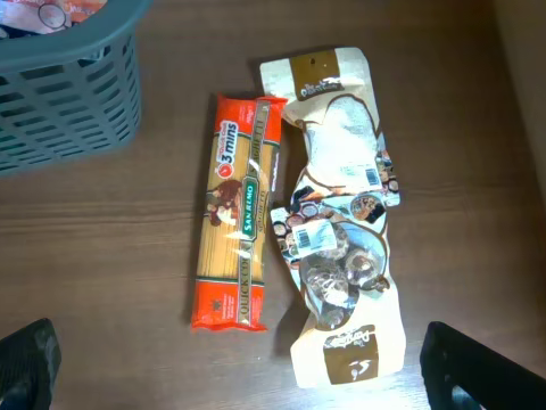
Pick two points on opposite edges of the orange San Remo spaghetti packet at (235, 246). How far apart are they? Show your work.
Real size: about 28.0 cm
Edges: (228, 329), (249, 101)
Apparent size = sqrt((249 - 228)^2 + (329 - 101)^2) = 229 px
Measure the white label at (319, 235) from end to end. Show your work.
Real size: about 4.8 cm
Edges: (296, 242), (333, 232)
Apparent size = sqrt((333 - 296)^2 + (242 - 232)^2) = 38 px
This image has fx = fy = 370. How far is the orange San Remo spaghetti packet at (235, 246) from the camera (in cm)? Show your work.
Depth = focal length * real size / apparent size = 370 * 28.0 / 229 = 45.2 cm
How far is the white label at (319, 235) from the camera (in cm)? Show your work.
Depth = focal length * real size / apparent size = 370 * 4.8 / 38 = 46.7 cm
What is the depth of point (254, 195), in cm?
46.1
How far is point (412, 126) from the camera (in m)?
0.541
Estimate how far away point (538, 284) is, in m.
0.517
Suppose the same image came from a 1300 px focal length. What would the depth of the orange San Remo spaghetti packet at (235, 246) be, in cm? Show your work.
Depth = focal length * real size / apparent size = 1300 * 28.0 / 229 = 159.0 cm
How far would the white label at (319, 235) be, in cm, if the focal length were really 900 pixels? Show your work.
Depth = focal length * real size / apparent size = 900 * 4.8 / 38 = 113.7 cm
